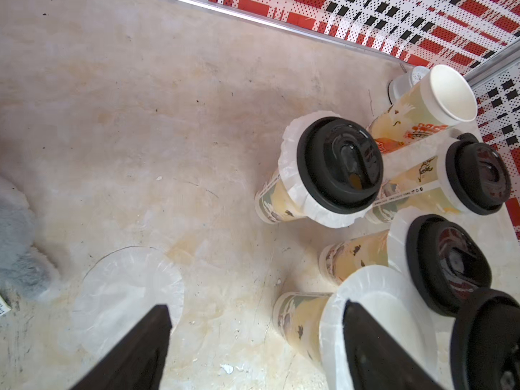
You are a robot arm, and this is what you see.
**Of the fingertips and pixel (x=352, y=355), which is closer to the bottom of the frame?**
pixel (x=352, y=355)

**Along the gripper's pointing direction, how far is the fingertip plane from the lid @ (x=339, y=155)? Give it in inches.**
5.3 inches

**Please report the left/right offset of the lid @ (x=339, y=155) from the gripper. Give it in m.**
right 0.073 metres

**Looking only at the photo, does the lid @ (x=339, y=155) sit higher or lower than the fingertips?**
higher

